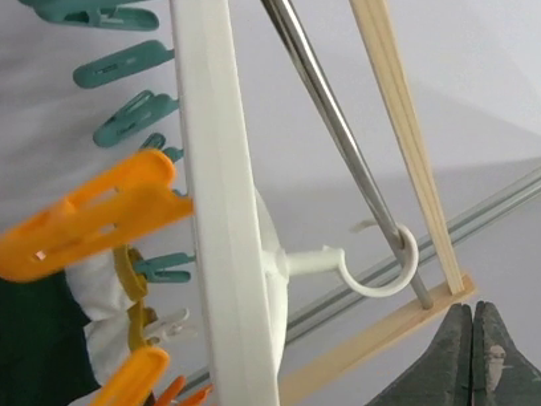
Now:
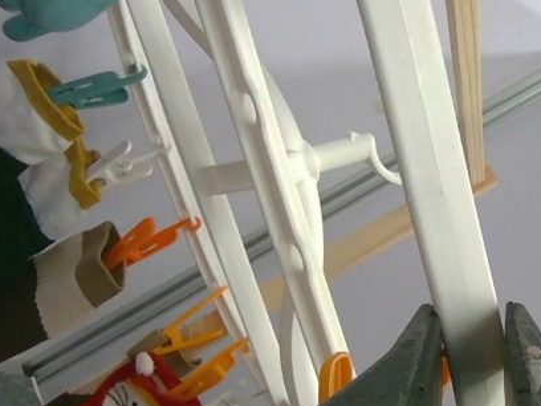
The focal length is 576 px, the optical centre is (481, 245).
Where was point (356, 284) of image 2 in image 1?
[352, 384]
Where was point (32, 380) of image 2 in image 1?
out of view
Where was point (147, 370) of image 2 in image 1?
out of view
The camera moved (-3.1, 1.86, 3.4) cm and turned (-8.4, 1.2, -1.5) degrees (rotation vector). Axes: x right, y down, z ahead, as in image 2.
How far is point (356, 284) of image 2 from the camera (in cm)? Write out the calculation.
Match in image 1: (352, 384)
Lens distortion: small
Corrected for the turn = (352, 384) rotated by (8.4, -1.2, 1.5) degrees = (340, 294)
Shift in x = 340 − 356 = -16 px
Pixels from centre = 340 − 481 = -141 px
Depth = (focal length × move right − pixels from centre × move ahead) / shift = (576 × (-3.1) − (-141) × 3.4) / (-16) = (-1785.6 − (-479.4)) / (-16) = -1306.2 / (-16) = 81.6 cm
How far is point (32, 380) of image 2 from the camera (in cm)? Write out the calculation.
Match in image 1: out of view, so can't triangulate
Estimated depth ≈ 74.0 cm
